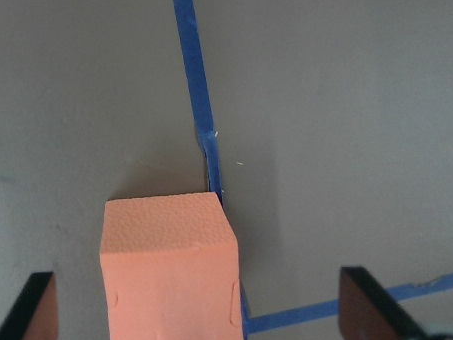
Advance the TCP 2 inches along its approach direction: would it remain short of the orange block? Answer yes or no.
no
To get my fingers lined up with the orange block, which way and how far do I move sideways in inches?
About 0.3 inches left, I think.
